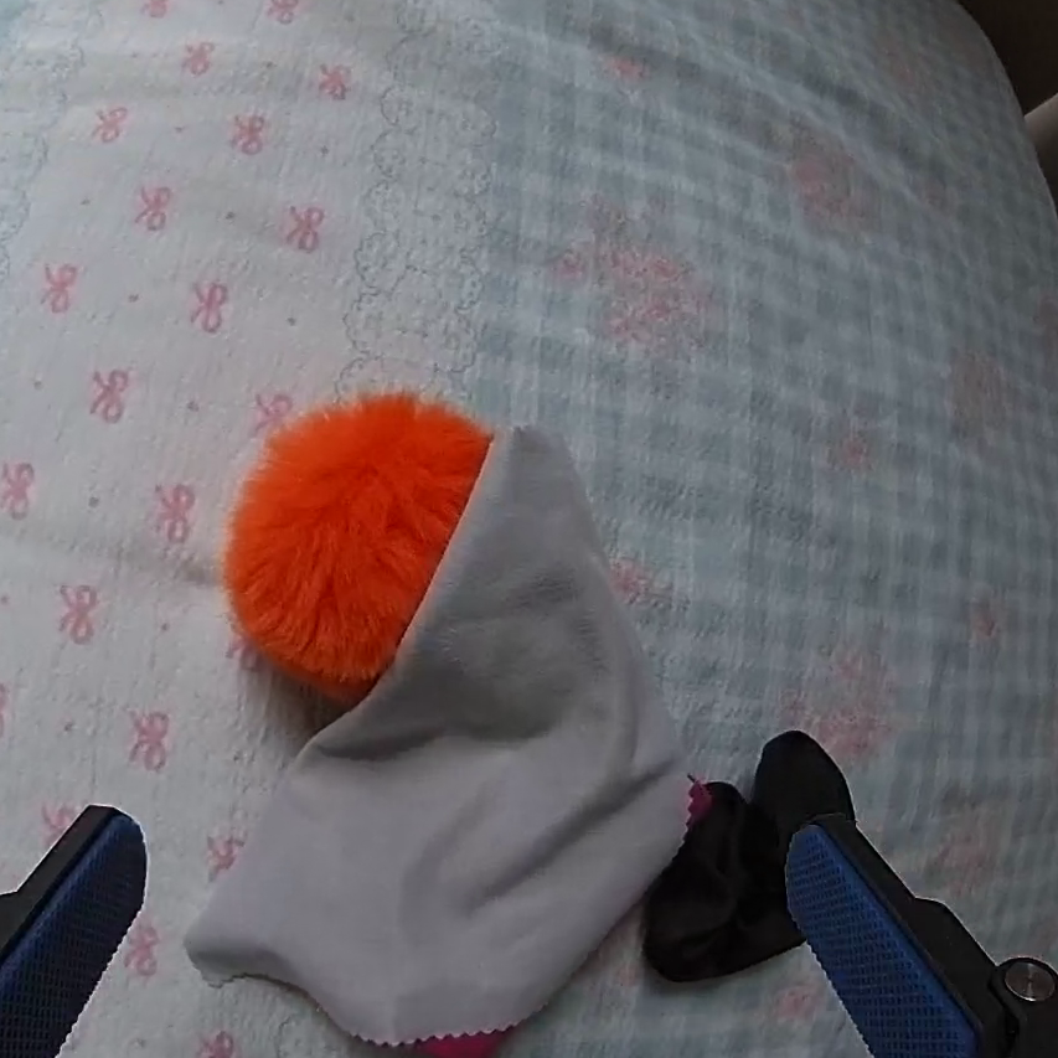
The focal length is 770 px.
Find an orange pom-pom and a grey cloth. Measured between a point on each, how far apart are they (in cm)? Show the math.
Orange pom-pom: at (346, 542), depth ≈ 15.2 cm
Grey cloth: at (470, 809), depth ≈ 16.7 cm
Offset in the image plane ≈ 6.3 cm
Depth offset = 16.7 - 15.2 = 1.5 cm
Straight-line distance = sqrt(offset in the image plane^2 + depth offset^2) = sqrt(6.3^2 + 1.5^2) = 6.5 cm
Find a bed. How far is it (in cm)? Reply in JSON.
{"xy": [594, 151], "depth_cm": 23.1}
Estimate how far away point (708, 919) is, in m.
0.194
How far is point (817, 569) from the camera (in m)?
0.241
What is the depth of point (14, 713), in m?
0.181
